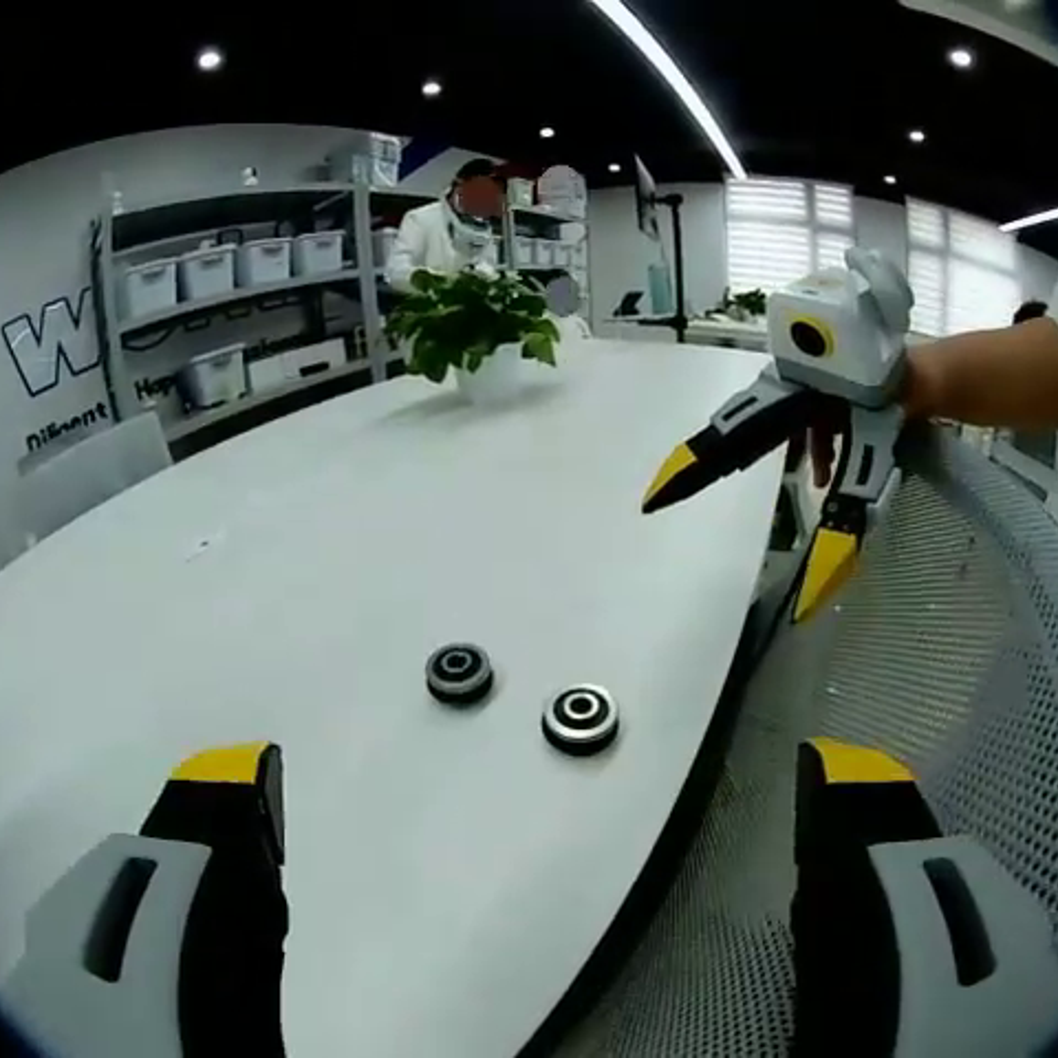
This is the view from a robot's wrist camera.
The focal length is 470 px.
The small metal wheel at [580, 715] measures 4.2 cm across.
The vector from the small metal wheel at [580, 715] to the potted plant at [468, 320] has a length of 80.1 cm.
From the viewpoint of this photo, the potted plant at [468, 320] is 82.4 cm away.
